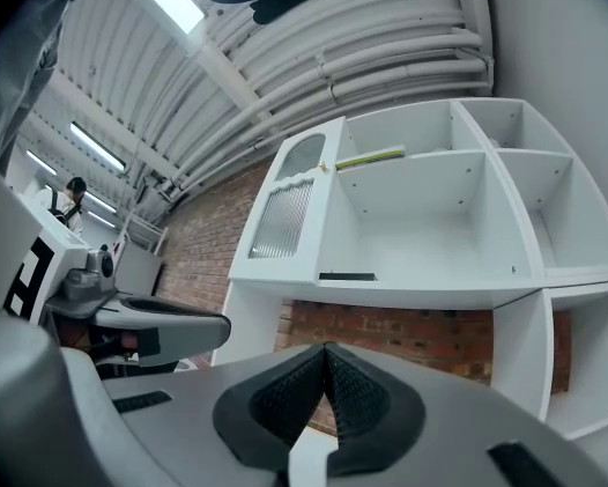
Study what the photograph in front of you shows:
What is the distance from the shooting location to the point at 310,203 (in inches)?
17.24

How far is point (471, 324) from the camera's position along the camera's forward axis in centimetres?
34.3

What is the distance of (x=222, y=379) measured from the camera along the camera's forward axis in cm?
5.5

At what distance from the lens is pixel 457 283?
212 millimetres

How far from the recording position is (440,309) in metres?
0.40

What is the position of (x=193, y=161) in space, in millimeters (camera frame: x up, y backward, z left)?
(940, -1791, 1278)

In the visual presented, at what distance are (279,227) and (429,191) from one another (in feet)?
1.47

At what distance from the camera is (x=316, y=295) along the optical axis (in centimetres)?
46.6

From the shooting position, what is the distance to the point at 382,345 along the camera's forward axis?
46.3 centimetres

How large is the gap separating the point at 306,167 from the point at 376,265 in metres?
0.39

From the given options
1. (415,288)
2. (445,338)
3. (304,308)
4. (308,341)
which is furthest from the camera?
(304,308)

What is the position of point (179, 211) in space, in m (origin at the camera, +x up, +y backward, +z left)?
(0.547, -2.632, 2.060)

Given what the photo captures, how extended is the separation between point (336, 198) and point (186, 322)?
0.43 metres

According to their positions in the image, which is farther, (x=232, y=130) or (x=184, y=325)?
(x=232, y=130)

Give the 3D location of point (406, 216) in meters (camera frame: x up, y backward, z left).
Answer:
(0.098, -0.546, -0.355)

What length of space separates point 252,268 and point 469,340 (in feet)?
2.14

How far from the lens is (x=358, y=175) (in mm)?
457

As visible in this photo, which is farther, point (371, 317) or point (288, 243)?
point (371, 317)

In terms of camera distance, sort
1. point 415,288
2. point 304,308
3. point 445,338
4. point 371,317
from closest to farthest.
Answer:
1. point 415,288
2. point 445,338
3. point 371,317
4. point 304,308

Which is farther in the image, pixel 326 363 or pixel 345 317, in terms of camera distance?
pixel 345 317

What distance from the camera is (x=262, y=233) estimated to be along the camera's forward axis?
50.9 cm

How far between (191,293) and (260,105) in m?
1.52

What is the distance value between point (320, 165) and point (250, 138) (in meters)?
1.32
